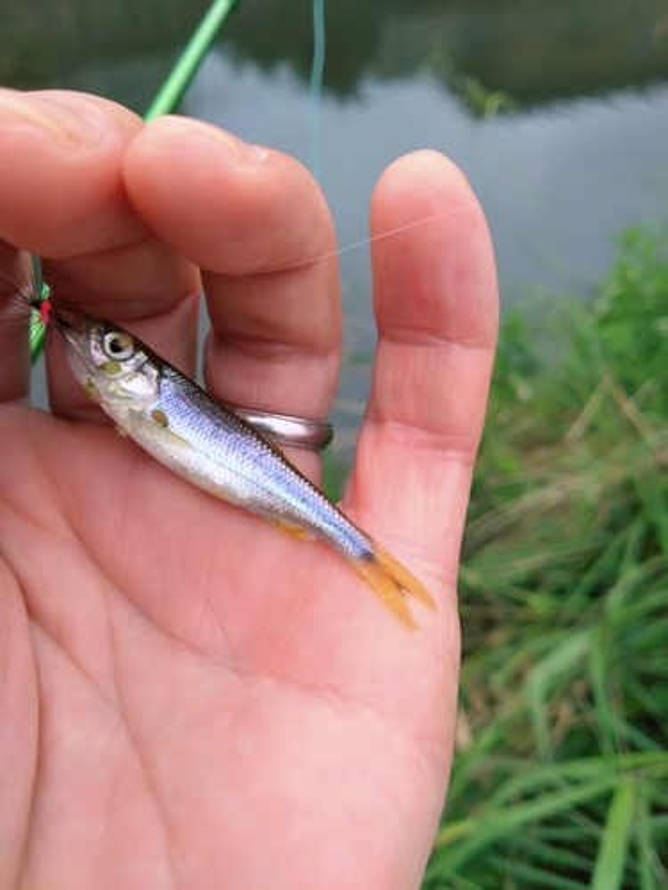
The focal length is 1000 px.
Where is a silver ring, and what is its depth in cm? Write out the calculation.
Pixel: (287, 428)
Edge pixels: (223, 404), (330, 440)
Size in pixels = sqrt((330 - 223)^2 + (440 - 404)^2) = 113 px
True size: about 1.7 cm
Distance from the camera = focal length * true size / size in pixels = 1000 * 1.7 / 113 = 15.0 cm
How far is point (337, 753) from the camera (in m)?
0.127
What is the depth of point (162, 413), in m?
0.142
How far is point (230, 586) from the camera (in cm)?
13.6
